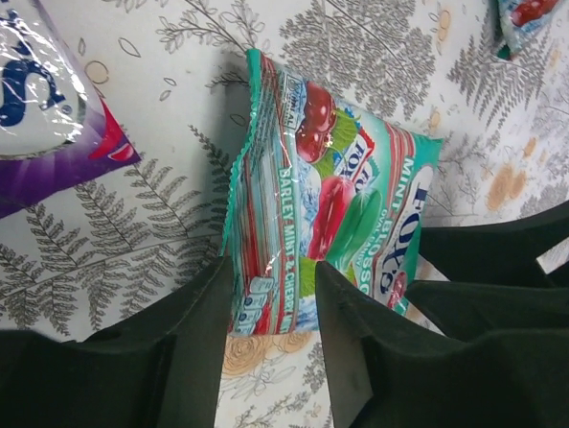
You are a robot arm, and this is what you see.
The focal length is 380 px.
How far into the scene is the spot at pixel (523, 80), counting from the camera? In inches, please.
12.5 in
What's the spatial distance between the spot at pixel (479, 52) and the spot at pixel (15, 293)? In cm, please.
30.2 cm
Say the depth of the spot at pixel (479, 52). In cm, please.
26.3 cm
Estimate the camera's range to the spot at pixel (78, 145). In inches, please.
4.3 in
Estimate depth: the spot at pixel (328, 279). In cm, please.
11.7 cm
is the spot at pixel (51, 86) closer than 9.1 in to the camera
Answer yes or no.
yes
